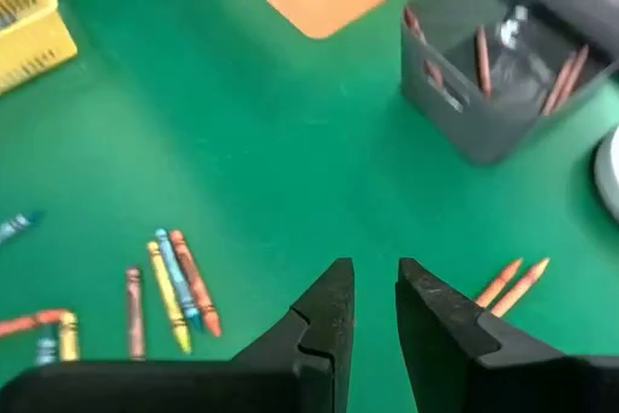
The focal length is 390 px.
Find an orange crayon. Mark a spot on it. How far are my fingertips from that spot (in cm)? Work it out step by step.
Where the fingertips would meet: at (383, 280), depth ≈ 10.9 cm
Orange crayon: at (185, 259), depth ≈ 30.4 cm
Ahead = object depth - fingertip depth = 30.4 - 10.9 = 19.5 cm
Right of the fingertips ≈ -13.5 cm
Down from the fingertips ≈ 1.7 cm
Distance = sqrt(ahead^2 + right^2 + down^2) = sqrt(19.5^2 + (-13.5)^2 + 1.7^2) = 23.8 cm
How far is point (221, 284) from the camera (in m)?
0.302
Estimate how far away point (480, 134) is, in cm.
30.1
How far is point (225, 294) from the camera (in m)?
0.299
